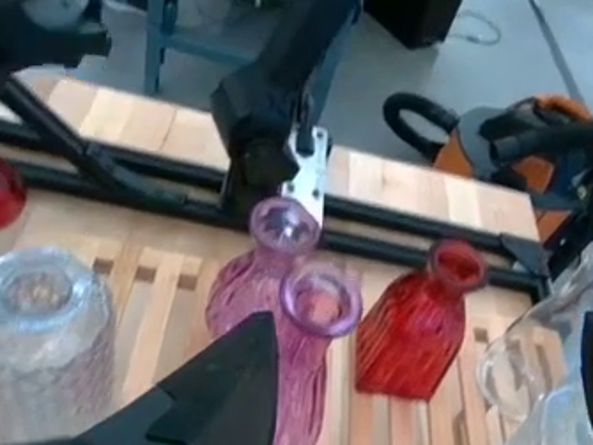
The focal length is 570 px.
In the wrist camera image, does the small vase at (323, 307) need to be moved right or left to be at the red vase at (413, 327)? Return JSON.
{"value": "right"}

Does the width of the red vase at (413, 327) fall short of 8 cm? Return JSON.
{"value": true}

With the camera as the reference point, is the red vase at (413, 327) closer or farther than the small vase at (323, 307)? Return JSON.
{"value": "farther"}

